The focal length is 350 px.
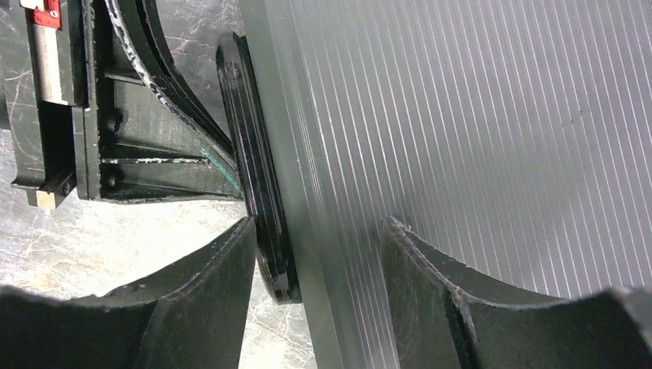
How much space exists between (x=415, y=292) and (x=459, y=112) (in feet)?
0.31

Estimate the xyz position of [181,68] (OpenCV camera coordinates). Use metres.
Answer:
(-0.103, -0.082, 0.249)

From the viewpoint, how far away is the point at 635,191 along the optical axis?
16.1cm

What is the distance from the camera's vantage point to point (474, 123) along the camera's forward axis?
0.518ft

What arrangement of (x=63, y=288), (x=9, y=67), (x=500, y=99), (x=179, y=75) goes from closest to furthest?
(x=9, y=67)
(x=500, y=99)
(x=179, y=75)
(x=63, y=288)

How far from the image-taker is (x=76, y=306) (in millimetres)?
42

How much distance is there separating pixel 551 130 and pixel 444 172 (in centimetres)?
5.4

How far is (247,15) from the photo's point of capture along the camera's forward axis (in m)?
0.16

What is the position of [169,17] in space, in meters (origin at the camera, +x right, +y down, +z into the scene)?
(-0.112, -0.120, 0.249)

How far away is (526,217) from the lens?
0.519ft

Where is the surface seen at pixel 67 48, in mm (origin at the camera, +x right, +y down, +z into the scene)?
(-94, -49, 125)

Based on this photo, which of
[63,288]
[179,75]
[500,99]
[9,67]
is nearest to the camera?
[9,67]

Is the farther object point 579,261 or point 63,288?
point 63,288

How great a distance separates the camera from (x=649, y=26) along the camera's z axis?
16.4 centimetres

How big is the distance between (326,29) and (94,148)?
11.4 cm

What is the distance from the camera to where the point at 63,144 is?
150 mm

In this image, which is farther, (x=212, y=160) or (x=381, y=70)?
(x=212, y=160)

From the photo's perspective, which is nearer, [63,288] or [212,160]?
[212,160]

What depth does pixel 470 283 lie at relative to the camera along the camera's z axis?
79 mm

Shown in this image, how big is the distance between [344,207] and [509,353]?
102mm

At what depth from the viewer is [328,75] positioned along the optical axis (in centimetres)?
15.4

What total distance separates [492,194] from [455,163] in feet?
0.07

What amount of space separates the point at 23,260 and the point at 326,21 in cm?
25.7
